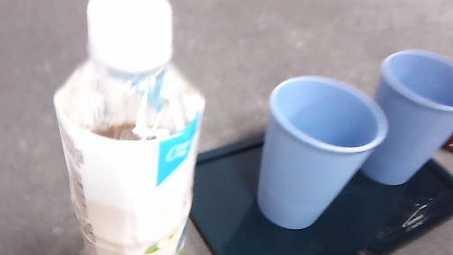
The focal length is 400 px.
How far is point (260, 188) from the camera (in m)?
0.340
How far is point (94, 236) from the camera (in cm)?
20.5
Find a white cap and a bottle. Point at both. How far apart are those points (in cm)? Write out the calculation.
White cap: at (129, 18), depth ~ 14.0 cm
Bottle: at (129, 113), depth ~ 15.8 cm
Difference in the image plane ~ 3.1 cm
Depth difference = 15.8 - 14.0 = 1.8 cm
Distance = sqrt(difference in the image plane**2 + depth difference**2) = sqrt(3.1**2 + 1.8**2) = 3.6 cm
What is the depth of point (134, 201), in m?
0.179
